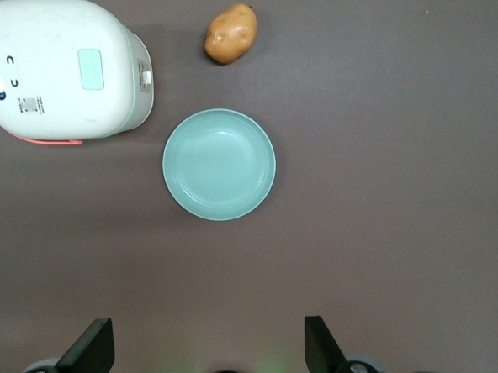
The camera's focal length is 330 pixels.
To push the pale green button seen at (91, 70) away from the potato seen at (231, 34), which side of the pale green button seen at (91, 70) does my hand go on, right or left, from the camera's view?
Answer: right
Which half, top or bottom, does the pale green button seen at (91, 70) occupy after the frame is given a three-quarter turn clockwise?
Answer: bottom
